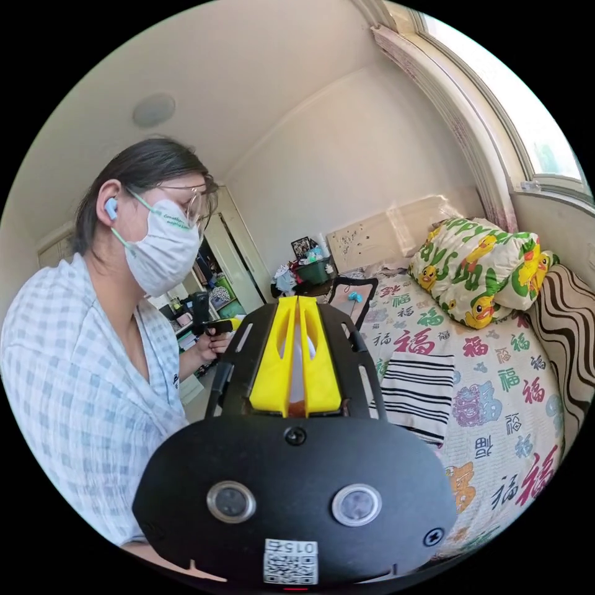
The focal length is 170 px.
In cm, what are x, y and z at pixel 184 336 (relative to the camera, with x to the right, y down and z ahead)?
(-160.5, 49.0, 214.9)

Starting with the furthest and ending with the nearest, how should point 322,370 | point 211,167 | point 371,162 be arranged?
point 211,167, point 371,162, point 322,370

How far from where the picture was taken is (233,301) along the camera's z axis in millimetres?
2800

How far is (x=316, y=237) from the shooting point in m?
2.393

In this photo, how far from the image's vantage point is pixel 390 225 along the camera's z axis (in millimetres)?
1752

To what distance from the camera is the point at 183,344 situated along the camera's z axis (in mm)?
2309

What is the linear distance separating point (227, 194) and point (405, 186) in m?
3.006

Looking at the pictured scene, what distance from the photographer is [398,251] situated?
5.832ft

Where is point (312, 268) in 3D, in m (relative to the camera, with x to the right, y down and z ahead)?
(0.205, -0.441, 2.303)

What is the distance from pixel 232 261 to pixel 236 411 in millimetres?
3035

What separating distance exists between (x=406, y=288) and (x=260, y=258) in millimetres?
2615

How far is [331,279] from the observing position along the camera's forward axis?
2.322 meters

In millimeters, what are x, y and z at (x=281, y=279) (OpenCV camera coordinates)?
(-233, -313, 2478)

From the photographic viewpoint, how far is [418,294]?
1.089 meters

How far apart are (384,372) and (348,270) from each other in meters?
1.752

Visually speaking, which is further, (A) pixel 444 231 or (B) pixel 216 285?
(B) pixel 216 285

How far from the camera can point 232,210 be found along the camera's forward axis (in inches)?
113.89

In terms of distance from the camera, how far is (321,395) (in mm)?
62

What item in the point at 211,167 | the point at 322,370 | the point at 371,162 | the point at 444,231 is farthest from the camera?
the point at 211,167

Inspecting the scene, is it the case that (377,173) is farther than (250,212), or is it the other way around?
(250,212)

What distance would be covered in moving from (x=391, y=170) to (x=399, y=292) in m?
1.463

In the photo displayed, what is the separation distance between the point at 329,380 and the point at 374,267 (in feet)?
6.735
